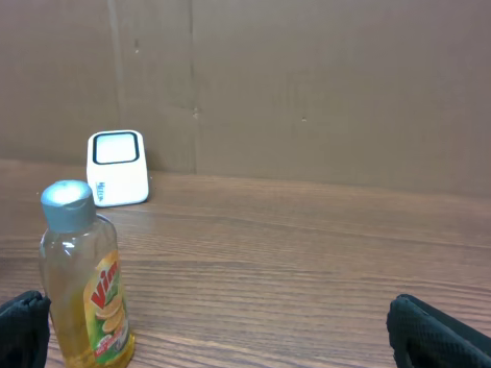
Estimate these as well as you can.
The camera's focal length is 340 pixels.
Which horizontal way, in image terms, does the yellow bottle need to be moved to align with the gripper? Right.
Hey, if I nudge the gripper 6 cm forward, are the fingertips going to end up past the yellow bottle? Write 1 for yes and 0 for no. 0
